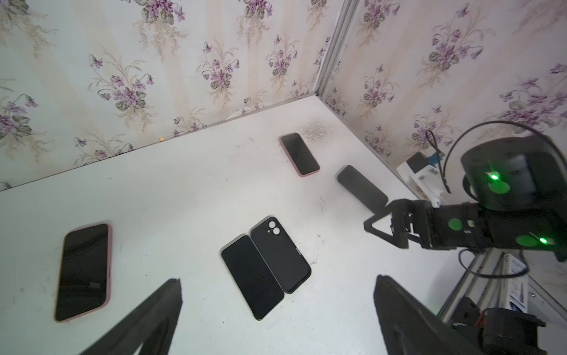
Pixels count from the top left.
(1) left shift needed to align gripper with the black rectangle at (257, 282)?
Solution: yes
(2) Estimate the straight-line distance from the gripper tips to the phone case at (290, 268). In inches, please.
Solution: 14.6
(3) if the hand moves 19 inches straight ahead, does it still fall short of the black rectangle at (257, 282)
Solution: no
